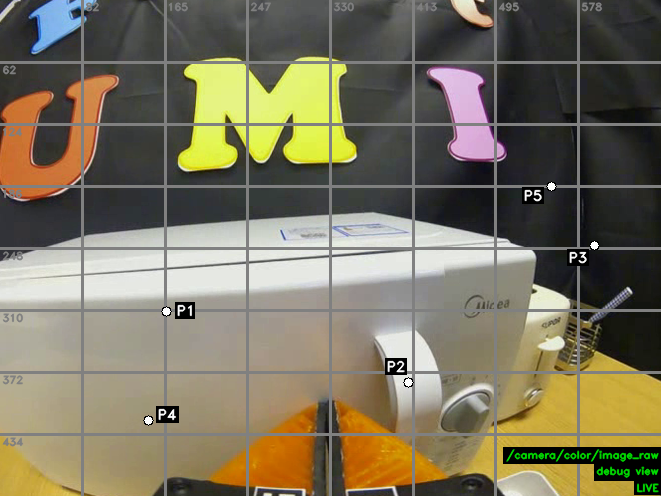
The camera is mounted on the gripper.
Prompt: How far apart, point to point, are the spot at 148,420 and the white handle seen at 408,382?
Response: around 5.0 inches

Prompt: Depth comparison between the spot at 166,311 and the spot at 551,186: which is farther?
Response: the spot at 551,186

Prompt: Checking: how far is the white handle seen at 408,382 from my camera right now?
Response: around 4.5 inches

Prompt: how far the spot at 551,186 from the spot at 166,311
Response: around 34.1 inches

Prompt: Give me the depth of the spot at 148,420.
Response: around 4.6 inches

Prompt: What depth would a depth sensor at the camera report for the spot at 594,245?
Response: around 25.0 inches

